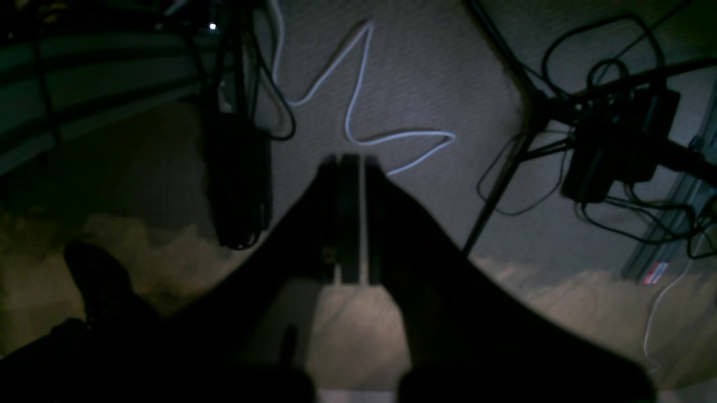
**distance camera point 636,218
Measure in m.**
Around 0.529 m.

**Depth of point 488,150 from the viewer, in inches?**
Around 16.0 in.

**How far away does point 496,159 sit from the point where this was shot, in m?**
Around 0.416 m.

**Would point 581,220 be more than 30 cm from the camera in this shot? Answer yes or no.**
Yes.

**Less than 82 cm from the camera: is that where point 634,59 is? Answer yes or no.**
Yes.

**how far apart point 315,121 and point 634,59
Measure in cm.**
Around 39.9 cm.

